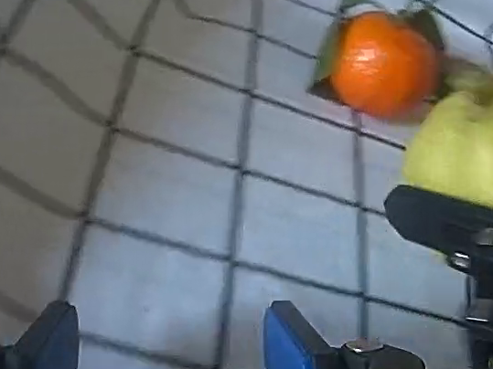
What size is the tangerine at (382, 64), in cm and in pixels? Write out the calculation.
Real size ≈ 4.4 cm
Edges: (369, 116), (396, 12)
Apparent size = √((396 − 369)² + (116 − 12)²) = 107 px
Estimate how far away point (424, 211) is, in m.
0.197
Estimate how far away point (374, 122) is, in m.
0.278
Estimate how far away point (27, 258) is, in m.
0.190
